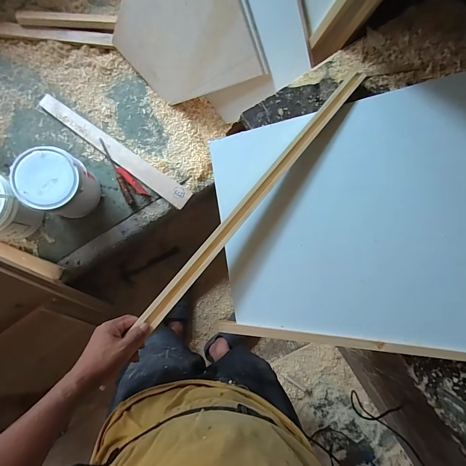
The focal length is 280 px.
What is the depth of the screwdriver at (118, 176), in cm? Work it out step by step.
Edges: (101, 138), (132, 207)
Real span across the line of sight ≈ 26.6 cm
Span in the image = √((132 − 101)² + (207 − 138)²) = 76 px
Distance = focal length × real span ÷ span in the image = 280 × 26.6 ÷ 76 = 98.0 cm
